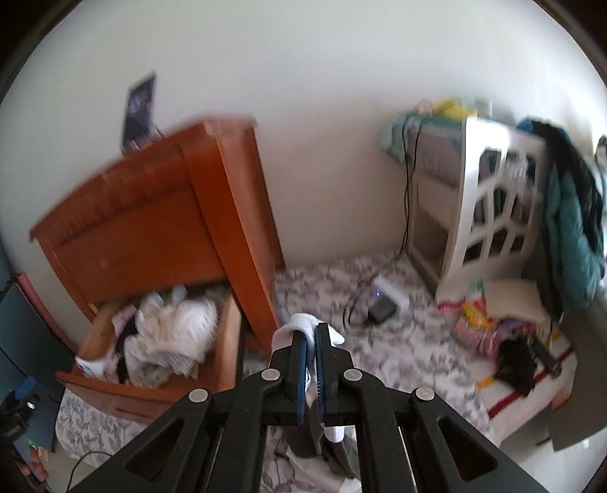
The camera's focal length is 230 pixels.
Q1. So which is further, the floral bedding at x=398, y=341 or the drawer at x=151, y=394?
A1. the floral bedding

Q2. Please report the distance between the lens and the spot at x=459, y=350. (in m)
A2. 0.436m

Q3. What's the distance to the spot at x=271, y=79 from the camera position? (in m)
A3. 0.446m

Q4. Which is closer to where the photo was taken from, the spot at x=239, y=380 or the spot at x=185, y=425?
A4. the spot at x=185, y=425

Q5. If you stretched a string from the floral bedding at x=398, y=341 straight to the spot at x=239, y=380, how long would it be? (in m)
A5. 0.368m

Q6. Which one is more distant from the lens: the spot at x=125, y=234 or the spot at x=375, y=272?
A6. the spot at x=375, y=272

